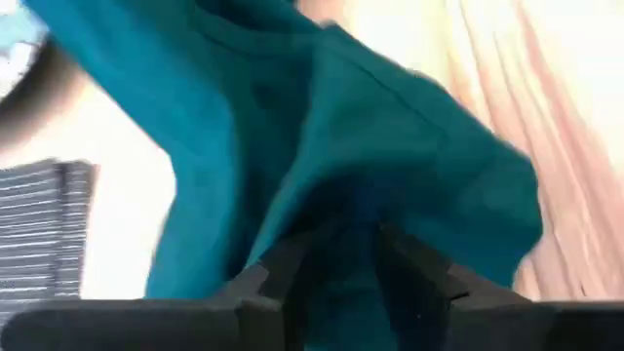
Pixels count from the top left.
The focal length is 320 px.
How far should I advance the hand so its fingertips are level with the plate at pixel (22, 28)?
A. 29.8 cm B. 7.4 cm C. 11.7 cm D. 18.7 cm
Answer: D.
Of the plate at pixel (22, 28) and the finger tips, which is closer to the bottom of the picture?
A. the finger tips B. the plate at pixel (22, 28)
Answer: A.
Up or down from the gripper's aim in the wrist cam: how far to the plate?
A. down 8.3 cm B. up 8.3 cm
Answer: B.
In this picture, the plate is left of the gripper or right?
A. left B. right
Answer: A.
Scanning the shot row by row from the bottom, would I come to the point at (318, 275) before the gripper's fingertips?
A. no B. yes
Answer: B.
